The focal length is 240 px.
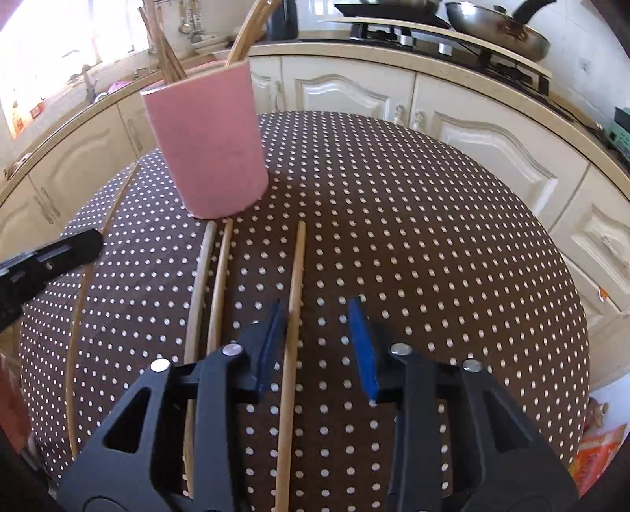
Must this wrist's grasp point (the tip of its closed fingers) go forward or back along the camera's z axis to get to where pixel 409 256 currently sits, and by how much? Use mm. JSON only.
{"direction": "forward", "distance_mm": 25}

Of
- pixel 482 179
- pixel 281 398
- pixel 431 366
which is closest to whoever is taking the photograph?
pixel 431 366

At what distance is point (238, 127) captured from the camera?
14.3 centimetres

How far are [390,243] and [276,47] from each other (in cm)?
69.9

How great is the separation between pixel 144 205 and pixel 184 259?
10.1cm

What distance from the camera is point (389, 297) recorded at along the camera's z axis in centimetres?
13.6

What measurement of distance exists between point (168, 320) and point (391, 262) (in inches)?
5.87

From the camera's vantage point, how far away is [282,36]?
75.7 cm

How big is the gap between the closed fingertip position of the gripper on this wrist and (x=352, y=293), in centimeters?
2.3

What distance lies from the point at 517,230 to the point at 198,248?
270 millimetres

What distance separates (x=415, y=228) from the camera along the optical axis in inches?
6.67

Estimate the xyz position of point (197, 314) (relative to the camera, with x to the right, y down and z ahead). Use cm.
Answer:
(-7.0, 4.2, 12.7)

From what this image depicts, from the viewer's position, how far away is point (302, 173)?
216 millimetres

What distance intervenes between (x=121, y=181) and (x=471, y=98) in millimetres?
597

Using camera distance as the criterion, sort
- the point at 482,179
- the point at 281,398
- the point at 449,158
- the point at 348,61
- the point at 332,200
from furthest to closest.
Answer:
the point at 348,61 → the point at 449,158 → the point at 482,179 → the point at 332,200 → the point at 281,398

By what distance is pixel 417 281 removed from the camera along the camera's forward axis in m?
0.14

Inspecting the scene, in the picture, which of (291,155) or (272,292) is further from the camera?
(291,155)

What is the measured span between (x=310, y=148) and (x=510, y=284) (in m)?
0.23

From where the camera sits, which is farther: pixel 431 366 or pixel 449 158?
pixel 449 158

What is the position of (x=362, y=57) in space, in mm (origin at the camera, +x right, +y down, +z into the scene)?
(104, -413, 420)

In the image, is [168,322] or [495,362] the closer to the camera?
[495,362]

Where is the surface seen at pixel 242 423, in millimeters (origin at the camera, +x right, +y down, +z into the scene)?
(-36, 90, 91)

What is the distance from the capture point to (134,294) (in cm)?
13.7

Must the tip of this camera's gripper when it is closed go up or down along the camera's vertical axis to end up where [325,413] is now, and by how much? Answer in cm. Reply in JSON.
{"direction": "down", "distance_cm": 4.6}

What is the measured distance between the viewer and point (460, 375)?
60mm

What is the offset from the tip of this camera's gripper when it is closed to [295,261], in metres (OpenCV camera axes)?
(-0.014, -0.024, 0.023)

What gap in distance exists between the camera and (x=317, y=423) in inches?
3.64
